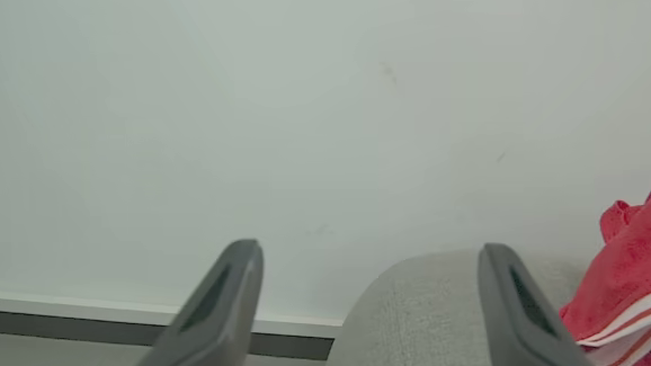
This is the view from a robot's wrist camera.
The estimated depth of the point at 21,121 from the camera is 0.660m.
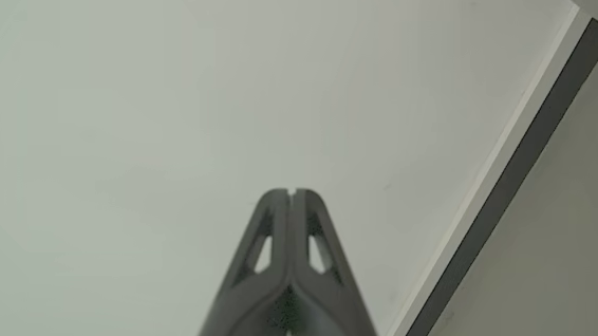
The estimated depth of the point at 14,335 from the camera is 0.823m.
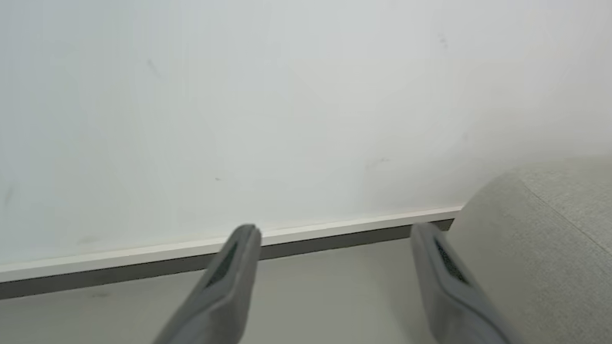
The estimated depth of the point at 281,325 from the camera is 0.619m.
